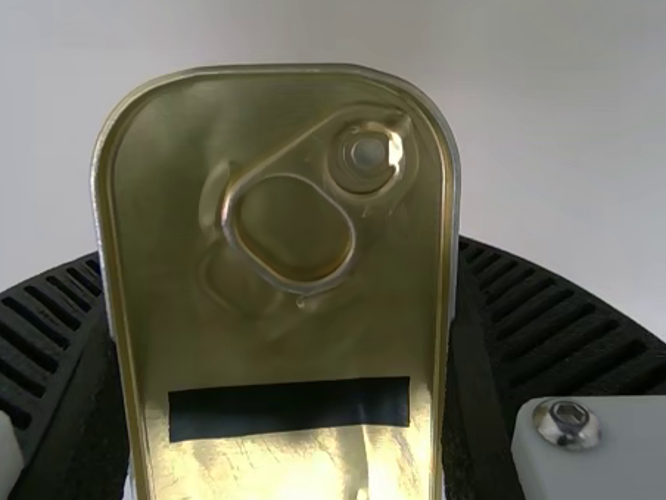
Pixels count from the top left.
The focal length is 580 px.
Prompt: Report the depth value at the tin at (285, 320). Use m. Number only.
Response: 0.090

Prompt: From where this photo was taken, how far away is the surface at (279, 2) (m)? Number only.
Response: 0.212

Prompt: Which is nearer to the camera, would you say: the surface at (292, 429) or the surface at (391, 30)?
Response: surface at (292, 429)

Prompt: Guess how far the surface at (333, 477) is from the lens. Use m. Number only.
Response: 0.096

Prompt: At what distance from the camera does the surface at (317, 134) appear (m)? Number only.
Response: 0.084

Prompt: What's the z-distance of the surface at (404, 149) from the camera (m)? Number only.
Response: 0.086

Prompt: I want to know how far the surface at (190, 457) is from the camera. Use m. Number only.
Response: 0.094

